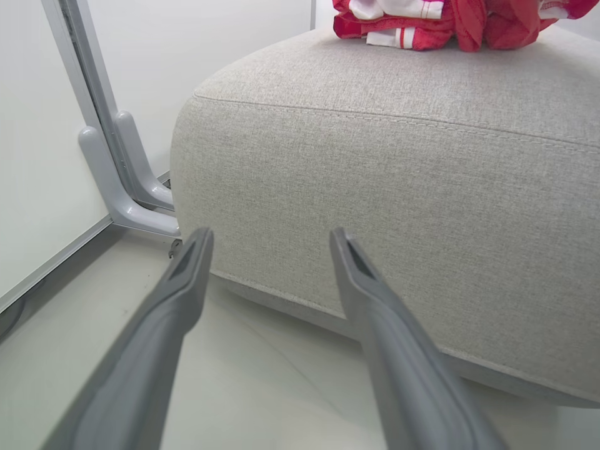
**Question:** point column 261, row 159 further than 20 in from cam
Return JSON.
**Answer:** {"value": false}

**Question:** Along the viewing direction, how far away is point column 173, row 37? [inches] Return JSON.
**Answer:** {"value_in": 23.5}

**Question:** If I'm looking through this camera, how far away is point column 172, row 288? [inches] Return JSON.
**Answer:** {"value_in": 3.0}

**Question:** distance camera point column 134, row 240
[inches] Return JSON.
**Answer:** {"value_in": 23.9}

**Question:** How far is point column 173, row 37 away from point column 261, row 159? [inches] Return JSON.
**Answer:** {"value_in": 20.2}

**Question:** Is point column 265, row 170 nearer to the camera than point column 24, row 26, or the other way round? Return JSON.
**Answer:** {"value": "point column 265, row 170"}

